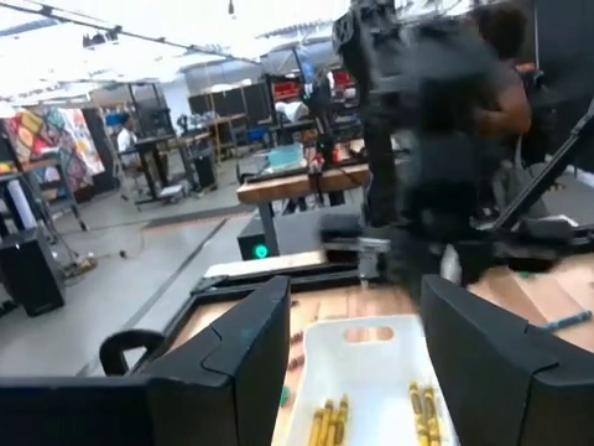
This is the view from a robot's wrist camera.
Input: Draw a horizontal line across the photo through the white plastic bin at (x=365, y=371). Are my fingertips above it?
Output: Yes.
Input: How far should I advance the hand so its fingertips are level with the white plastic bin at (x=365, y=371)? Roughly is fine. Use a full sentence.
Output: Along the gripper's pointing direction, the white plastic bin at (x=365, y=371) lies ahead of the fingertips by 28cm.
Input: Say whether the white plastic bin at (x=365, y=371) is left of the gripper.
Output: No.
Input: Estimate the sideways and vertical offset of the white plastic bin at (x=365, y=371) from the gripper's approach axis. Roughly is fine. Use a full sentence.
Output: The sideways and vertical offset from the gripper's axis to the white plastic bin at (x=365, y=371) is 4cm to the right and 26cm down.
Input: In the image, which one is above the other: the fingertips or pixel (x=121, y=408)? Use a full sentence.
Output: The fingertips appear above pixel (x=121, y=408) in the image.
